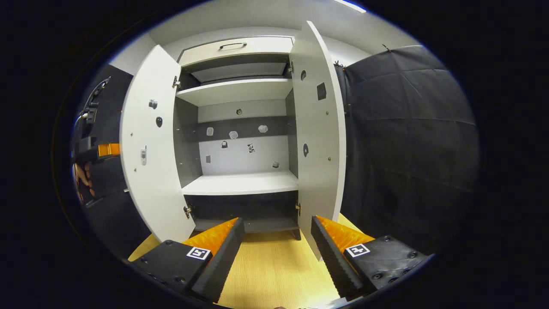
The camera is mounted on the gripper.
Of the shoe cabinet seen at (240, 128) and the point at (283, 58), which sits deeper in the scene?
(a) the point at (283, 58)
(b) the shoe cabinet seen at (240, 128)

(b) the shoe cabinet seen at (240, 128)

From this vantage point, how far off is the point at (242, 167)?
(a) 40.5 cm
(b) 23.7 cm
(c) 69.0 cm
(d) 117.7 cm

(c) 69.0 cm

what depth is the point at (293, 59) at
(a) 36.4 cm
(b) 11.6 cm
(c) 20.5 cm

(a) 36.4 cm

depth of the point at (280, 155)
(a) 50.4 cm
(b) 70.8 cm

(b) 70.8 cm

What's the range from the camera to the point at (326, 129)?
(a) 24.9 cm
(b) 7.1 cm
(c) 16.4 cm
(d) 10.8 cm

(a) 24.9 cm

